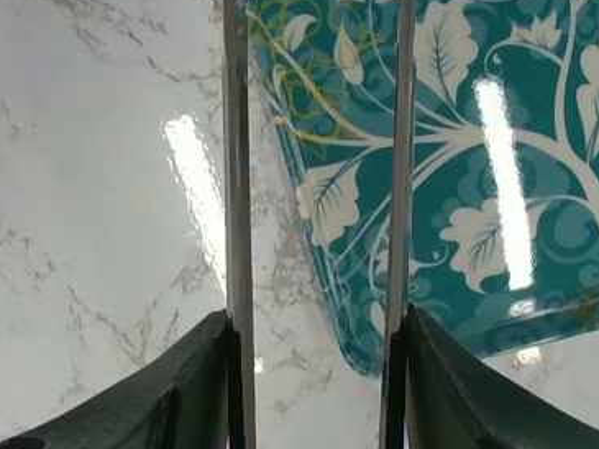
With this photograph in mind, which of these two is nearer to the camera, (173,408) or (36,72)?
(173,408)

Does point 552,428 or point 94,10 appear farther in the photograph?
point 94,10

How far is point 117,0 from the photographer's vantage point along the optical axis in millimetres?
281

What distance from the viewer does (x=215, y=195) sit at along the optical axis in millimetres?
304

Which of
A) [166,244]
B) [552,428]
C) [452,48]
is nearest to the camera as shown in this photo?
[552,428]

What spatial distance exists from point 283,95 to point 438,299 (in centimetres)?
12.4

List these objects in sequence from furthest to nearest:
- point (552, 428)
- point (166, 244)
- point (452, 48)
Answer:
point (166, 244) → point (452, 48) → point (552, 428)

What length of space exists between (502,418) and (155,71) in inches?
9.59

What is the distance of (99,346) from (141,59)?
0.470ft

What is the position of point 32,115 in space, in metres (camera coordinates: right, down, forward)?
(-0.120, -0.049, 0.294)

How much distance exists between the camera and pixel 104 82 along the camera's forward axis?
11.42 inches

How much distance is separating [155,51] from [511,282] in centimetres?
19.9

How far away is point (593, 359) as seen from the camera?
329 millimetres

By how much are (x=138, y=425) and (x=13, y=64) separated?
251 mm

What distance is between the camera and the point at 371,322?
31.9 centimetres

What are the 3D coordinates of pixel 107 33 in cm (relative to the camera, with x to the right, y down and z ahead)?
(-8.3, -8.3, 28.4)

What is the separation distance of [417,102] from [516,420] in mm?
222

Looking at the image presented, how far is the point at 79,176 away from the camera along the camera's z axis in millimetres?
302

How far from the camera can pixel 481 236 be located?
306 millimetres

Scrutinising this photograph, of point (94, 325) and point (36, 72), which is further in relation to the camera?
point (94, 325)

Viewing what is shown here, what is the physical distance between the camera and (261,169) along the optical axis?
11.86 inches

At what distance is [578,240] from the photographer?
0.306 meters

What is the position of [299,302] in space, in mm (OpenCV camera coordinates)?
(0, 39, 320)
